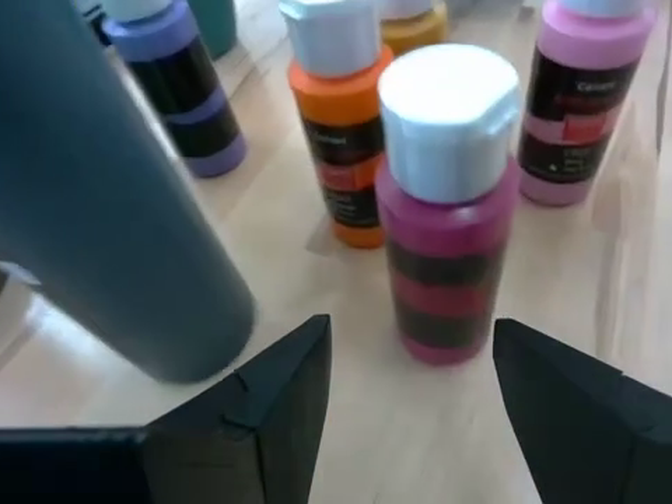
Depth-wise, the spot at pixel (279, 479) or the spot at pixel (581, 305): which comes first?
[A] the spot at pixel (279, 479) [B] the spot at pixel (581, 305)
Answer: [A] the spot at pixel (279, 479)
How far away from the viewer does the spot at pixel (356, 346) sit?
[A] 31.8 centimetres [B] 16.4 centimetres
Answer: [B] 16.4 centimetres
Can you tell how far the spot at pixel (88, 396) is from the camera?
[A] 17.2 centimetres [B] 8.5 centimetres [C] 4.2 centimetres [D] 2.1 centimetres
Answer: [A] 17.2 centimetres
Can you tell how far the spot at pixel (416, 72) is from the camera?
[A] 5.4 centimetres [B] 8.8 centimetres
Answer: [B] 8.8 centimetres
